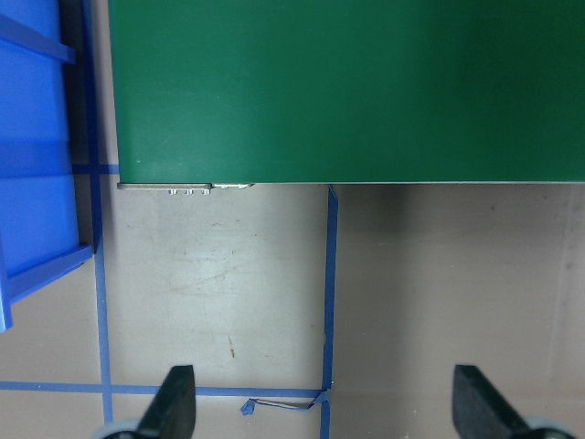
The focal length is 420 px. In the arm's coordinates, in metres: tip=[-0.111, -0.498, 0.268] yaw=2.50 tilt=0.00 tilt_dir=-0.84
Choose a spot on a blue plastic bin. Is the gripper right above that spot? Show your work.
Blue plastic bin: at (41, 249)
Where the gripper would land: (310, 247)
Gap right in the image: about -0.233 m
Gap up in the image: about 0.016 m
Image right, in the arm's axes = (cos(yaw), sin(yaw)) = (cos(2.50), sin(2.50)) = (-0.801, 0.598)
Image up, in the arm's axes = (-sin(yaw), cos(yaw)) = (-0.598, -0.801)
Move = gap right * image right + gap up * image up = -0.233 * (-0.801, 0.598) + 0.016 * (-0.598, -0.801) = (0.177, -0.152) m
Goal = tip + move = (-0.111, -0.498) + (0.177, -0.152) = (0.066, -0.650) m
Length of the move = sqrt(0.177^2 + (-0.152)^2) = 0.233 m
Lined up (within 0.02 m)? 0.233 >= 0.02, so no
